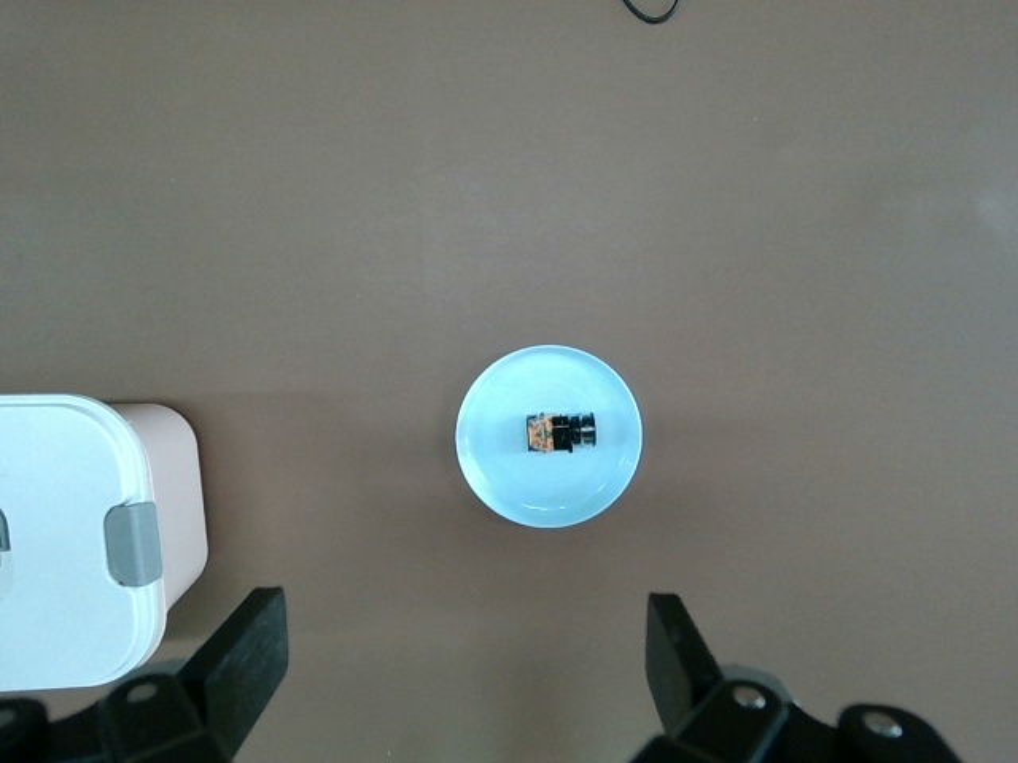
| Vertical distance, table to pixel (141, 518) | 0.155 meters. |
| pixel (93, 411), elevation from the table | 0.155 meters. |
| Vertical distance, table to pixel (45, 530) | 0.161 meters. |
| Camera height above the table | 0.620 meters. |
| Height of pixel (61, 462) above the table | 0.160 meters. |
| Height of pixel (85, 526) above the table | 0.160 meters. |
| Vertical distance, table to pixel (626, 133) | 0.000 meters. |
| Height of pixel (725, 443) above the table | 0.000 meters. |
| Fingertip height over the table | 0.464 meters. |
